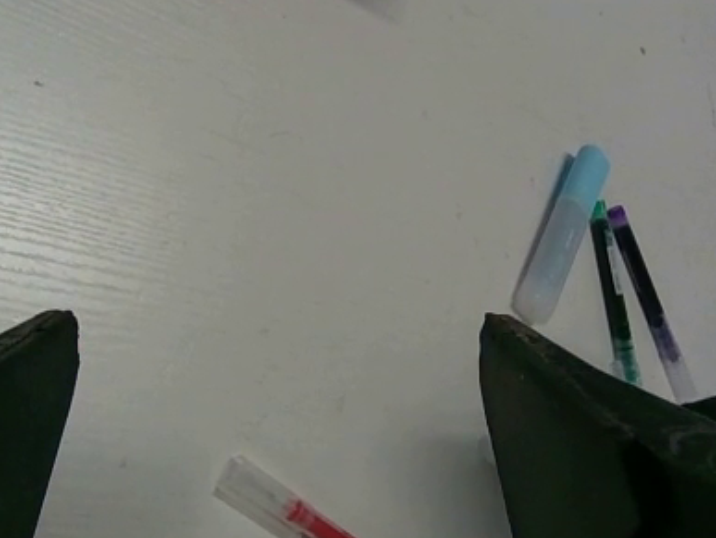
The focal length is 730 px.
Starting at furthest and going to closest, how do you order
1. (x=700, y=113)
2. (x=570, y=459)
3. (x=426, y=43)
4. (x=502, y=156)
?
(x=700, y=113) > (x=502, y=156) > (x=426, y=43) > (x=570, y=459)

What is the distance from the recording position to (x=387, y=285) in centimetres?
33.5

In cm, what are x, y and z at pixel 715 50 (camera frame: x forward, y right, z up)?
(62.4, 29.8, 18.3)

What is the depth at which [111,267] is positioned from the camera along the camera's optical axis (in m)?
0.25

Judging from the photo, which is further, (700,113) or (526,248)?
(700,113)

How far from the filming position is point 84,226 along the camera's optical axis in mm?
243

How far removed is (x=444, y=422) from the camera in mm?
351

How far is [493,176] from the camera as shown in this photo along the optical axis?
39.9cm

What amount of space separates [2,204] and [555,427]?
19.0 cm

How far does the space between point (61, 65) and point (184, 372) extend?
11.7cm

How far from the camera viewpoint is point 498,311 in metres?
0.39

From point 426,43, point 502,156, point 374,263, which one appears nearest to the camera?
point 374,263

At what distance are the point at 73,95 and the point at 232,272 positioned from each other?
0.09 meters

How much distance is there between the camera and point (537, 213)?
1.383ft

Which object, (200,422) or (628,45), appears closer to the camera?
(200,422)

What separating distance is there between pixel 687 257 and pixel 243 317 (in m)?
0.38

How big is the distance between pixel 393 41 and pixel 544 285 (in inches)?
6.04

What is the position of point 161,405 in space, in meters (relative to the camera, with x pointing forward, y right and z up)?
(0.254, -0.070, -0.049)

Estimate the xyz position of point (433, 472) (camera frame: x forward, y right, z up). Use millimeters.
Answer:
(342, 34, -94)

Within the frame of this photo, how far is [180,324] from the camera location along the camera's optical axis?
26.3cm

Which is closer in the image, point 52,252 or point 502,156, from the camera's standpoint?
point 52,252

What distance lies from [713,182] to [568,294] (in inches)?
9.16

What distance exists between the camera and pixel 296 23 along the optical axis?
31.7 cm
